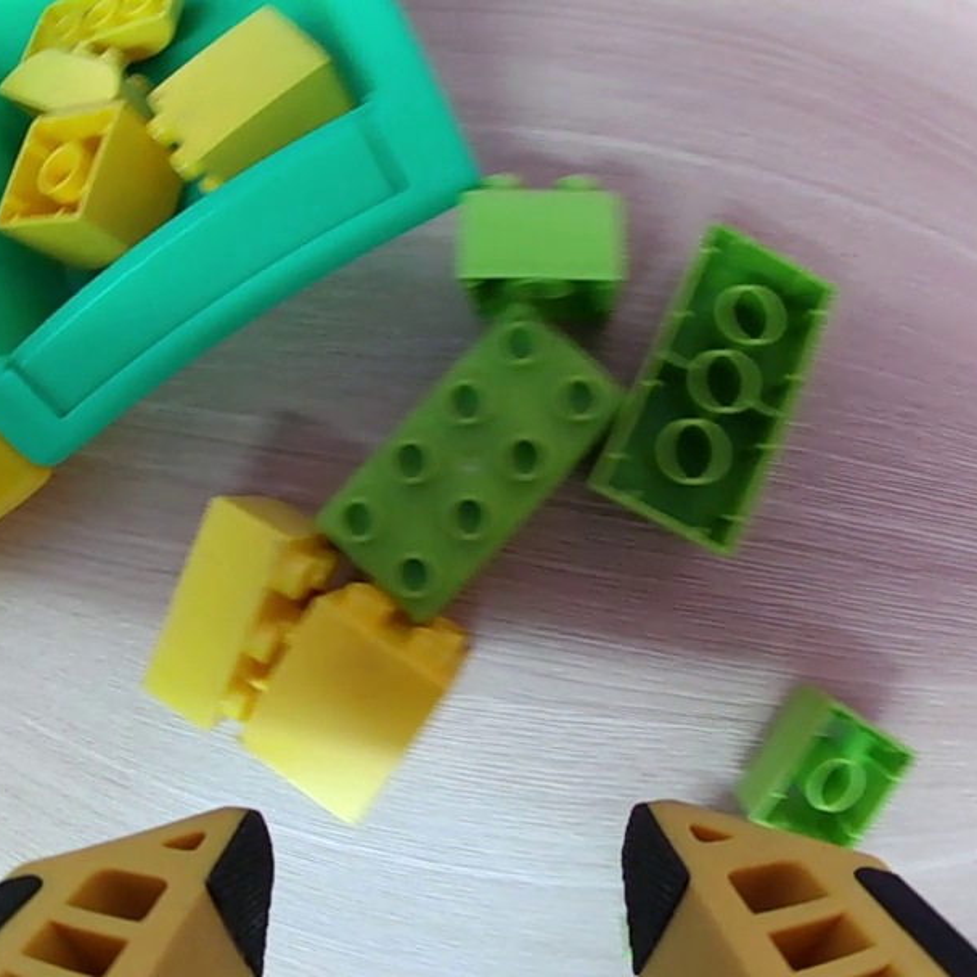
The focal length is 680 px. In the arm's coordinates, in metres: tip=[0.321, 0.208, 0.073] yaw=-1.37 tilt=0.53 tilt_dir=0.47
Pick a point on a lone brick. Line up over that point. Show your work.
Lone brick: at (826, 768)
Where the gripper would land: (489, 720)
Error right in the picture ≈ 0.078 m
Error up in the picture ≈ -0.009 m
Picture right, in the arm's axes = (cos(yaw), sin(yaw)) = (cos(-1.37), sin(-1.37)) = (0.199, -0.980)
Picture up, in the arm's axes = (-sin(yaw), cos(yaw)) = (0.980, 0.199)
Move = error right * picture right + error up * picture up = 0.078 * (0.199, -0.980) + (-0.009) * (0.980, 0.199) = (0.007, -0.078) m
Target = tip + move = (0.321, 0.208) + (0.007, -0.078) = (0.328, 0.130) m
Length of the move = sqrt(0.007^2 + (-0.078)^2) = 0.078 m
Lined up before moving (within 0.02 m)? 0.078 >= 0.02, so no
